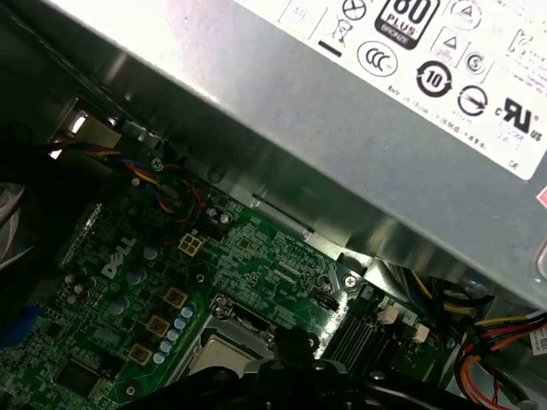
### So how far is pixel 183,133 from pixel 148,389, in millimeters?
approx. 155 millimeters

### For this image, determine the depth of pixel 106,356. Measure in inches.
approx. 7.6 inches

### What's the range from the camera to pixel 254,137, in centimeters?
approx. 6.4 centimeters

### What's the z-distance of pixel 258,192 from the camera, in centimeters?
approx. 19.5 centimeters

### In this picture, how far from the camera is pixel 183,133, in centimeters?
approx. 12.6 centimeters

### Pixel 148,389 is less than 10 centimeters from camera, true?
nope

